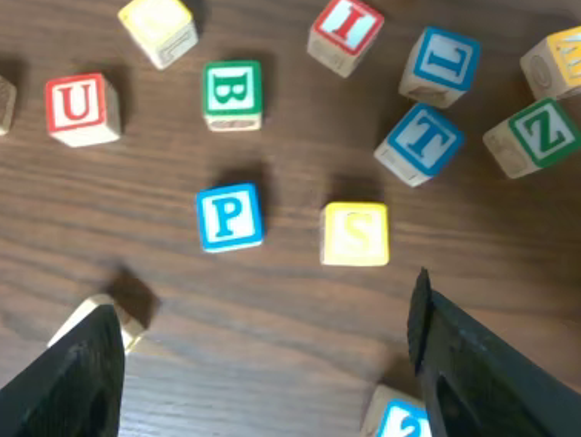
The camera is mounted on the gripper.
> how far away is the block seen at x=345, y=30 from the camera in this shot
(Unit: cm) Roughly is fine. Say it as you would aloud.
Twenty-seven centimetres.
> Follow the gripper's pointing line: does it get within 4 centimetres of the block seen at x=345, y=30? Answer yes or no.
No.
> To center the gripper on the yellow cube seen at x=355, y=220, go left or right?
Right.
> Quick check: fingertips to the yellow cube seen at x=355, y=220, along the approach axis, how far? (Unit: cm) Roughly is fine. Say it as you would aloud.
Fourteen centimetres.
